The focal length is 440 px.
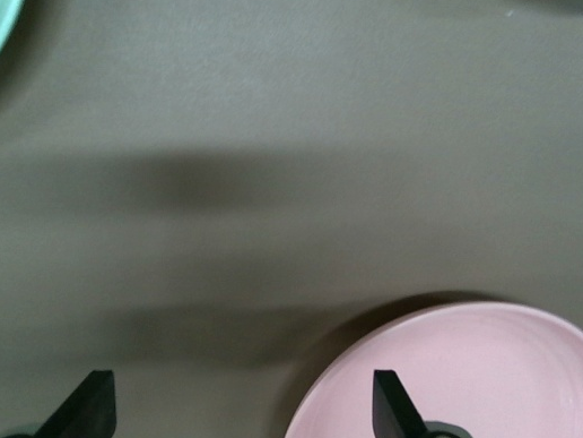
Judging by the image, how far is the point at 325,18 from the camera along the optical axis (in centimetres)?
20.0

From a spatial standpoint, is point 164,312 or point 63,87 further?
point 164,312

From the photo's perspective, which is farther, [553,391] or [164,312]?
[553,391]

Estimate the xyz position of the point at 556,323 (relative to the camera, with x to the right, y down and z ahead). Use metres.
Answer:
(0.133, 0.052, 0.224)

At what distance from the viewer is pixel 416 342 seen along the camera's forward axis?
24.2 centimetres

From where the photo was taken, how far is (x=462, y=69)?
21.5 centimetres

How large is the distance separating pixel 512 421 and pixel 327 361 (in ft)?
0.40

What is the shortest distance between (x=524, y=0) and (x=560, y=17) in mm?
21

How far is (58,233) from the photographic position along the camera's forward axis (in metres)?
0.20

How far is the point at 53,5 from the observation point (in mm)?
181

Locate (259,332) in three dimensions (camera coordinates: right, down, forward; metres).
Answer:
(-0.017, 0.059, 0.229)

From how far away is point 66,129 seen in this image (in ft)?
0.63

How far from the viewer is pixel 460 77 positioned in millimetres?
215

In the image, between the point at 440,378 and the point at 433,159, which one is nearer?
the point at 433,159

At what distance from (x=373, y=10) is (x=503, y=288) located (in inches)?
6.37

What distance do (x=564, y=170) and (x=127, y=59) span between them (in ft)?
0.74

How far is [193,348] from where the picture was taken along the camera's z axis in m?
0.23
